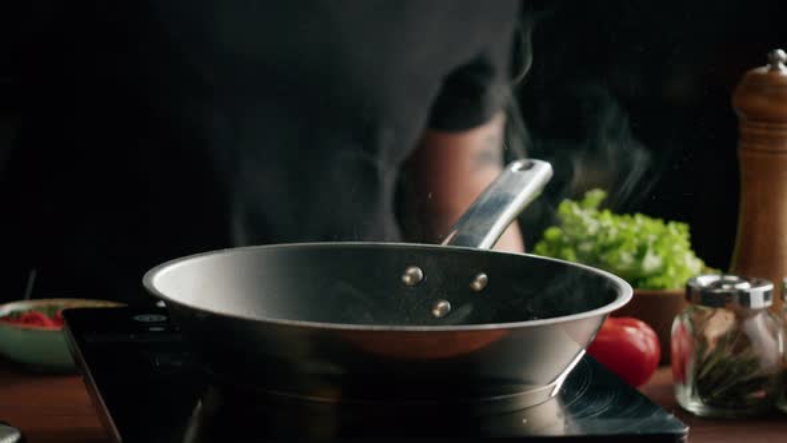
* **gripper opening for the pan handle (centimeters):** 3
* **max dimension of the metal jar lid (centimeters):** 5
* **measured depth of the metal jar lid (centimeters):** 106
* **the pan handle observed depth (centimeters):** 110
